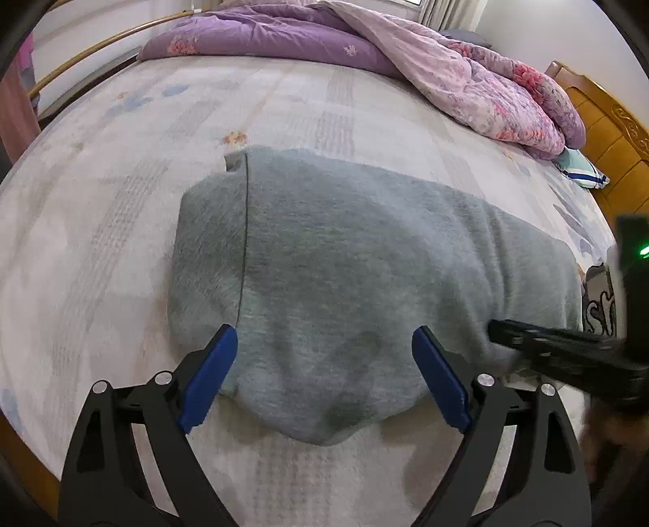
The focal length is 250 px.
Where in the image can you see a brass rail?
(85,54)

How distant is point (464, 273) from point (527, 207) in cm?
38.6

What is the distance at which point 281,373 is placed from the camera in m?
0.130

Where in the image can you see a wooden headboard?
[608, 133]

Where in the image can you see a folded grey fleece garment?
(344, 262)

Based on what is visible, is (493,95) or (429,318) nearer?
(429,318)

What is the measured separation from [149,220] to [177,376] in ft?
0.654

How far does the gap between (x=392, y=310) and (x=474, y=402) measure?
0.082 metres

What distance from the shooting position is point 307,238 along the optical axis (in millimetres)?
146

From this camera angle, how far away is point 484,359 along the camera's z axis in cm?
14.7

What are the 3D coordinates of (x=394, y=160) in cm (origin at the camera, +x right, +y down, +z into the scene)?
(9.9, -14.2, 32.2)

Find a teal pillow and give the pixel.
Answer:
(585,170)

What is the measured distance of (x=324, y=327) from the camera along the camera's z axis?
13.8 centimetres

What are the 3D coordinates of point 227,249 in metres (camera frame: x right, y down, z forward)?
(-0.060, -0.007, 0.145)

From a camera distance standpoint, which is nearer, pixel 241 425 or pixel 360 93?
pixel 241 425

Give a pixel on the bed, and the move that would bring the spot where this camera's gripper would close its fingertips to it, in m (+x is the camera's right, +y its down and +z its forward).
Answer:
(121, 170), offset (-0.262, -0.153, 0.096)

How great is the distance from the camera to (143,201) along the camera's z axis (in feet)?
0.696

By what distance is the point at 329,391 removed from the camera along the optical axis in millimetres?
128

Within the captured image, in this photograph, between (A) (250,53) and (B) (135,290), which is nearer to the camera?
(B) (135,290)

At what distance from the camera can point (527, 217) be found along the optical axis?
34.3cm

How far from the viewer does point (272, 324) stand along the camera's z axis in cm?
13.8

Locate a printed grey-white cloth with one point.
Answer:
(600,299)

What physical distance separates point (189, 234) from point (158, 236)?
0.273ft
